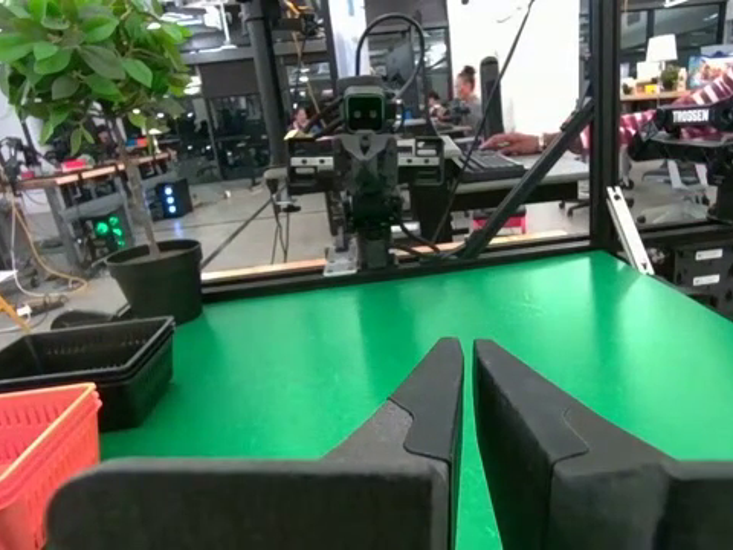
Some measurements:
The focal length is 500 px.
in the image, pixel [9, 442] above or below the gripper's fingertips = below
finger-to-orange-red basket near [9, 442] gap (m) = 0.433
